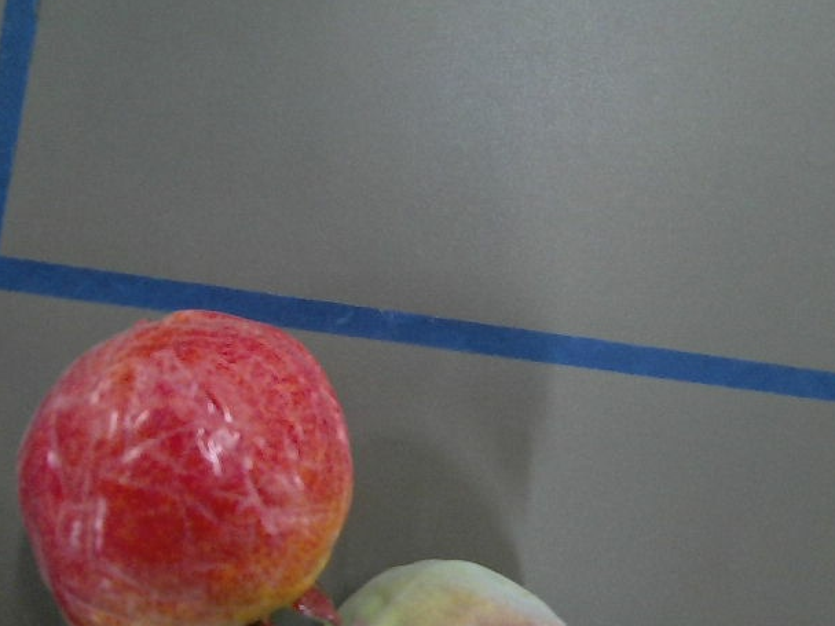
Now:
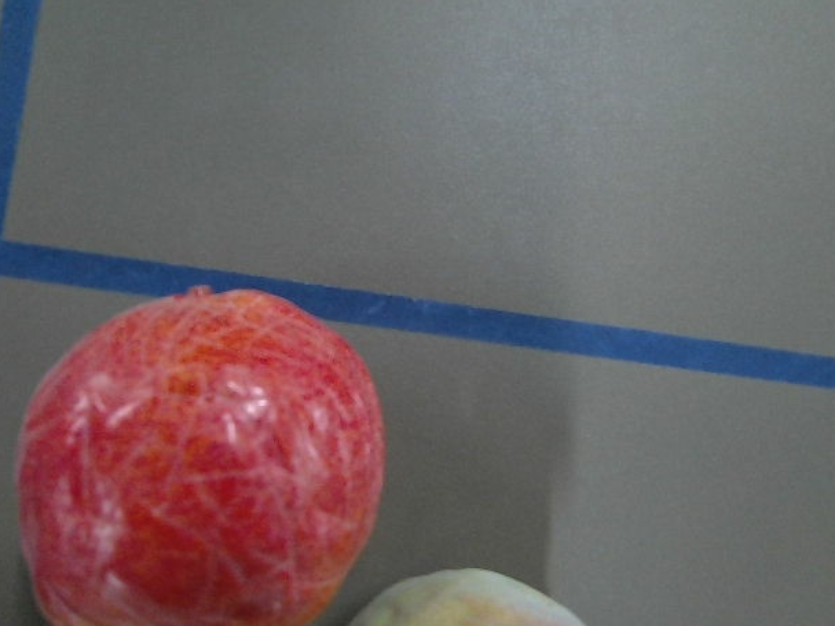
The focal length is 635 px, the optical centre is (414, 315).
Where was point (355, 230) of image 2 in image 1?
[326, 246]
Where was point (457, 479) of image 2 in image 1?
[420, 476]
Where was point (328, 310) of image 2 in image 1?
[300, 320]
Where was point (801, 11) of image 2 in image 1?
[742, 43]
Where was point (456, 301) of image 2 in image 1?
[419, 312]
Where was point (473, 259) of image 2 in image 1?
[436, 273]
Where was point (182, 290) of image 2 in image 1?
[165, 302]
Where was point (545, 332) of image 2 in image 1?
[502, 340]
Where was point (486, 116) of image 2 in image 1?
[448, 140]
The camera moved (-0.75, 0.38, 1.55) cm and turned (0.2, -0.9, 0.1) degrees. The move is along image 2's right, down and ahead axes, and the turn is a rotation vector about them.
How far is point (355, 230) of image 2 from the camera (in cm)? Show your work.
Match in image 1: (326, 246)
Lens distortion: small
Corrected for the turn = (326, 246) rotated by (-0.2, 0.9, -0.1) degrees = (336, 249)
Parallax in x = 336 − 355 = -19 px
Pixels from centre = 336 − 414 = -78 px
Depth = (focal length × move right − pixels from centre × move ahead) / parallax = (635 × (-0.75) − (-78) × 1.55) / (-19) = (-476.25 − (-120.9)) / (-19) = -355.35 / (-19) = 18.7 cm
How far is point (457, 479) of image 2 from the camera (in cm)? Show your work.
Match in image 1: (420, 476)
Lens distortion: small
Corrected for the turn = (420, 476) rotated by (-0.2, 0.9, -0.1) degrees = (430, 478)
Parallax in x = 430 − 457 = -27 px
Pixels from centre = 430 − 414 = 16 px
Depth = (focal length × move right − pixels from centre × move ahead) / parallax = (635 × (-0.75) − 16 × 1.55) / (-27) = (-476.25 − 24.8) / (-27) = -501.05 / (-27) = 18.6 cm
